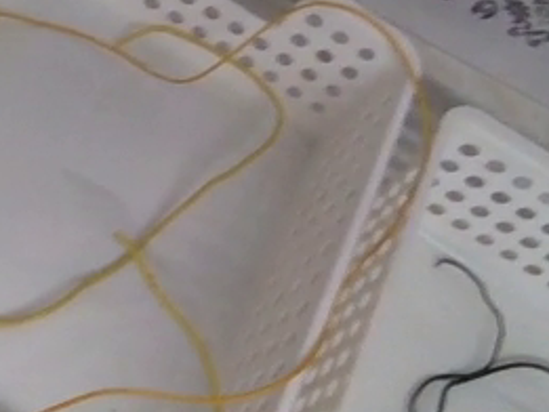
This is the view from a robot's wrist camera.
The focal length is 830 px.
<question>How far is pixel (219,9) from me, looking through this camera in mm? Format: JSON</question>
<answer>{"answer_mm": 429}</answer>
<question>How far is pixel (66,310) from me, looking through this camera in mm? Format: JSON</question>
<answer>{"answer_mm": 362}</answer>
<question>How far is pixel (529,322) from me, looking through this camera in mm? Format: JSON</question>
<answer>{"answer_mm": 470}</answer>
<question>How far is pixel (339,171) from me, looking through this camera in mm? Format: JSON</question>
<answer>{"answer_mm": 406}</answer>
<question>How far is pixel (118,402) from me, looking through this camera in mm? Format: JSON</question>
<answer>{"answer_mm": 356}</answer>
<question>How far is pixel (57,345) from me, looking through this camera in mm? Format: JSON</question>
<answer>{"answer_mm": 354}</answer>
